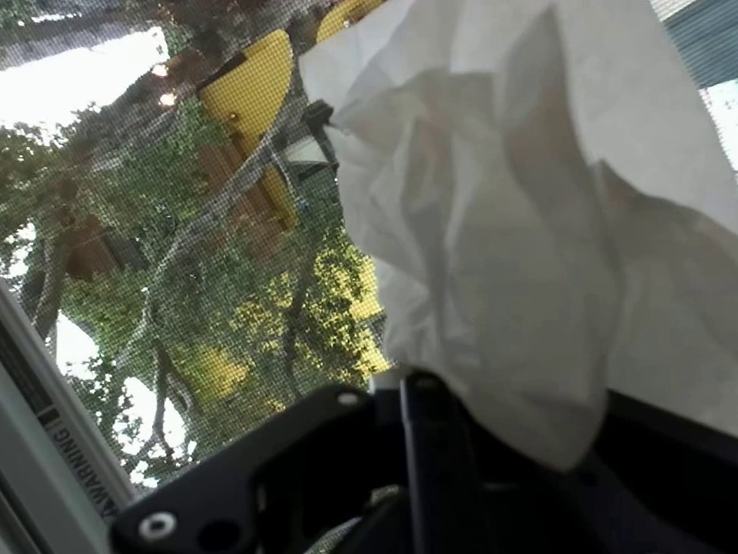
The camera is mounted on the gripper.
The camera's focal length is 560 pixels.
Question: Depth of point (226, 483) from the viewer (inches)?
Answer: 3.5

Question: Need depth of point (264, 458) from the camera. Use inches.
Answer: 3.7

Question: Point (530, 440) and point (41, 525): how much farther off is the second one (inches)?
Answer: 4.0

